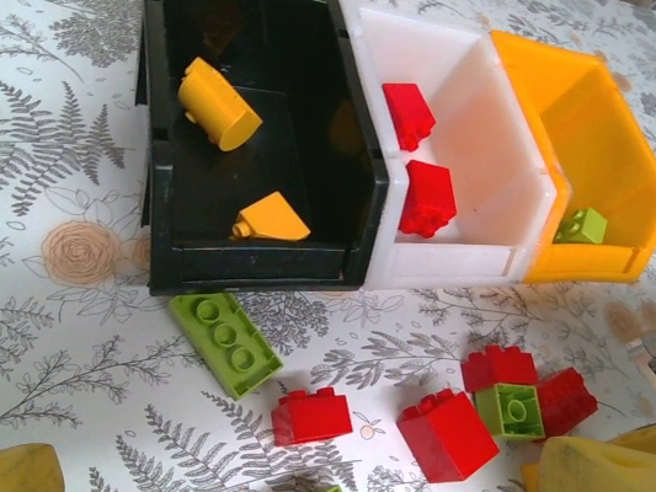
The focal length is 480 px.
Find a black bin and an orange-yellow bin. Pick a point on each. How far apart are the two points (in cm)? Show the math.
Black bin: at (262, 266), depth ≈ 25.3 cm
Orange-yellow bin: at (630, 176), depth ≈ 36.0 cm
Difference in the image plane ≈ 28.3 cm
Depth difference = 36.0 − 25.3 = 10.7 cm
Distance = √(difference in the image plane² + depth difference²) = √(28.3² + 10.7²) = 30.3 cm
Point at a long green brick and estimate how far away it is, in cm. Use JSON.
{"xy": [225, 342], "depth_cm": 26.0}
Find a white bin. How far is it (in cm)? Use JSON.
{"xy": [446, 261], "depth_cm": 29.4}
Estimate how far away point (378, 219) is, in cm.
25.9
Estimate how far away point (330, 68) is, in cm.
29.1
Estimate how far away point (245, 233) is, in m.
0.266
